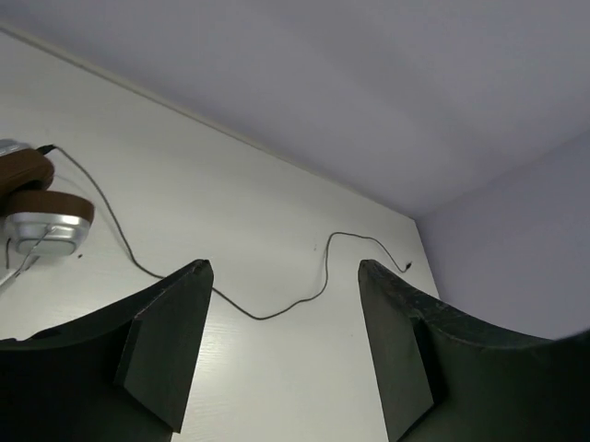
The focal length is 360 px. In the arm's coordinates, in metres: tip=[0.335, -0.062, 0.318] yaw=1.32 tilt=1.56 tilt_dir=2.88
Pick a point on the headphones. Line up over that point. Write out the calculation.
Headphones: at (48, 223)
Where the gripper would land: (75, 400)
Gap right in the image ≈ -0.085 m
Gap up in the image ≈ 0.124 m
Image right, in the arm's axes = (cos(yaw), sin(yaw)) = (cos(1.32), sin(1.32)) = (0.248, 0.969)
Image up, in the arm's axes = (-sin(yaw), cos(yaw)) = (-0.969, 0.248)
Move = gap right × image right + gap up × image up = -0.085 × (0.248, 0.969) + 0.124 × (-0.969, 0.248) = (-0.141, -0.052) m
Goal = tip + move = (0.335, -0.062) + (-0.141, -0.052) = (0.194, -0.114) m
Distance to move = √((-0.141)² + (-0.052)²) = 0.150 m
Lined up before moving (within 0.02 m)? 0.150 ≥ 0.02, so no
